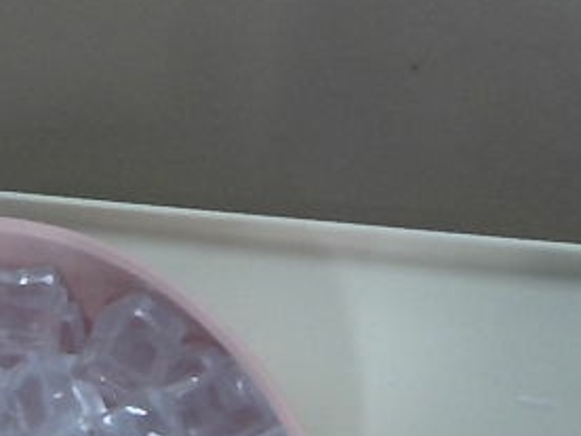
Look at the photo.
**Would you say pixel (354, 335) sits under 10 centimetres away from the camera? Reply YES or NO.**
NO

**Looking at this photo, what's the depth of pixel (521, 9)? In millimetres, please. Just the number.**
323

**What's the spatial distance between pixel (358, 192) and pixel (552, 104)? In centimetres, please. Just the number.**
7.0

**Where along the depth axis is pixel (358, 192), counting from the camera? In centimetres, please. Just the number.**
32.8

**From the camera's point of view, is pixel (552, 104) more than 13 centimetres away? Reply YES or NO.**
YES

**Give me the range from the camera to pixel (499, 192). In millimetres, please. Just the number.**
318

